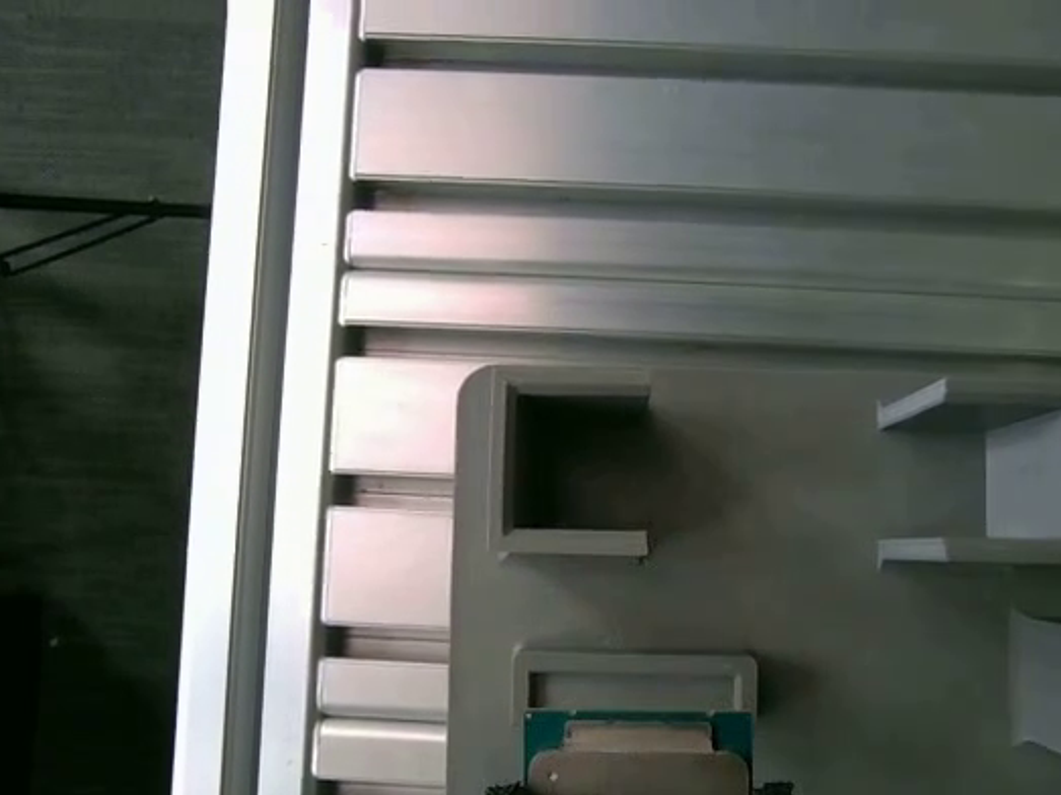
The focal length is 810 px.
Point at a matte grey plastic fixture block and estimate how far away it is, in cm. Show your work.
Position in the image: (1035, 437)
Edge pixels: (989, 380), (989, 562)
Apparent size = 562 − 380 = 182 px
Real size ≈ 3.7 cm
Distance from the camera = focal length × real size / apparent size = 810 × 3.7 / 182 = 16.5 cm
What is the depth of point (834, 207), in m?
0.213
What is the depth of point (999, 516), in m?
0.195
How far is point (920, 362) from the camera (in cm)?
21.0
